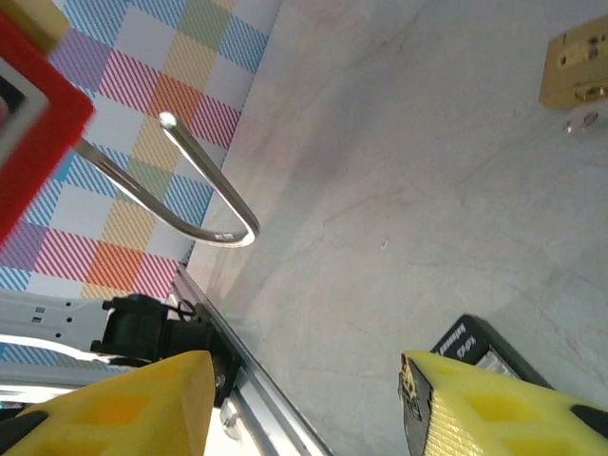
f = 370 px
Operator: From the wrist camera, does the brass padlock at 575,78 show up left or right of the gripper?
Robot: right
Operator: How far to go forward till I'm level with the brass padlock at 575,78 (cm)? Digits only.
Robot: 14.4
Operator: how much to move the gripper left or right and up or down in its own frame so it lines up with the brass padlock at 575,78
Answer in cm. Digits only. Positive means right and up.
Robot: (14.4, 5.8)
